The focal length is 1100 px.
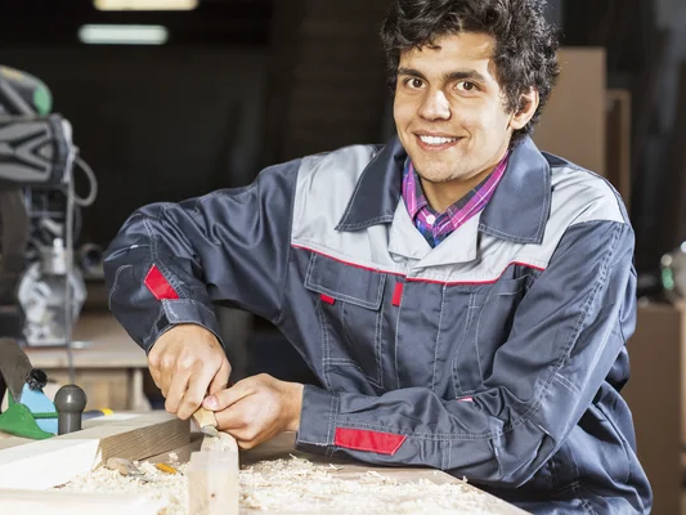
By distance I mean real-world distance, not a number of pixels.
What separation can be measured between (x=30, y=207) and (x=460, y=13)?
1.63 m

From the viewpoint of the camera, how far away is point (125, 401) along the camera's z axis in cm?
272

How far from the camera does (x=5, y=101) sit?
3162mm

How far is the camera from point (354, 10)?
6766mm

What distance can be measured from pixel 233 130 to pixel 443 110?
6.34 metres

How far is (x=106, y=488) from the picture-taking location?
129 cm

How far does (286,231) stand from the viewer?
1.86m

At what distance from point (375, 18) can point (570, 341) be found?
541 centimetres

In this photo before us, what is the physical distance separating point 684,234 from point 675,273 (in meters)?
2.37

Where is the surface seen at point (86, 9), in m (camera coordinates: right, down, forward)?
(-1.90, -1.83, 8.17)

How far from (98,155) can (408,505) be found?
674 cm

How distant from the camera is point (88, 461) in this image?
1.36m

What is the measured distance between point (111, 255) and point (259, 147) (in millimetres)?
6200

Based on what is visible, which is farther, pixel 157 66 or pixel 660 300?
pixel 157 66

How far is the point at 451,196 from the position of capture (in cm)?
183

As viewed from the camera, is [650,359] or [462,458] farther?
[650,359]

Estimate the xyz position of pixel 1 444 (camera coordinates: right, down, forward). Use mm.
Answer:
(-461, 253, 1491)

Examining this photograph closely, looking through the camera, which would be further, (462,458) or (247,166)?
(247,166)

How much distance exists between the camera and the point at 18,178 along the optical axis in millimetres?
2870

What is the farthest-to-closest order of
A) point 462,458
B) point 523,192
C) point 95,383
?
1. point 95,383
2. point 523,192
3. point 462,458

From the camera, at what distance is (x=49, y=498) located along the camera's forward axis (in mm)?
1093

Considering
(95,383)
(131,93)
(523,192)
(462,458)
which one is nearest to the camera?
(462,458)

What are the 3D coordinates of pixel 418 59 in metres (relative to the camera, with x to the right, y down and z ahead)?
(0.12, -0.31, 1.73)
